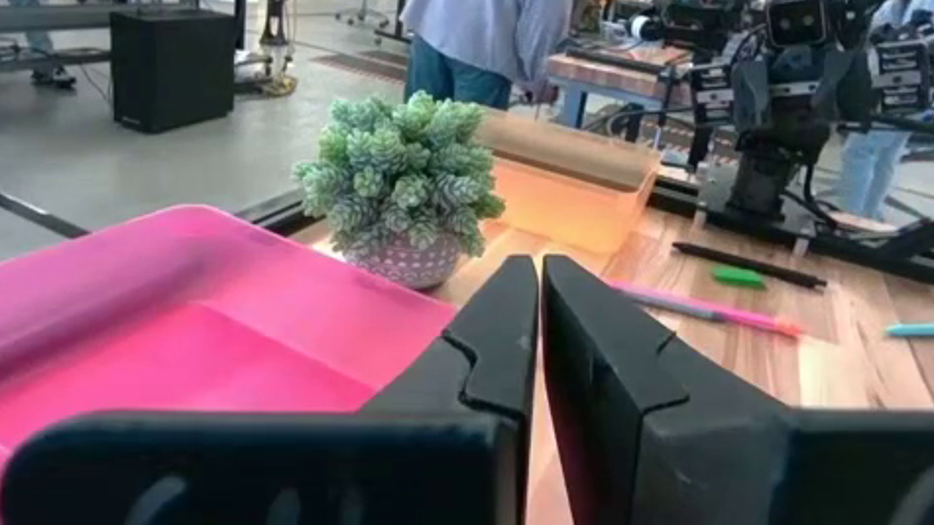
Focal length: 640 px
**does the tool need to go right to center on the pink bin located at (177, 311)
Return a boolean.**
false

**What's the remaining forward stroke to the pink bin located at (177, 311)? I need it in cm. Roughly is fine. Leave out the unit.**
26

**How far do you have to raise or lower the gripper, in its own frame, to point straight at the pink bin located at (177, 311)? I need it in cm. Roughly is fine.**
down: 17

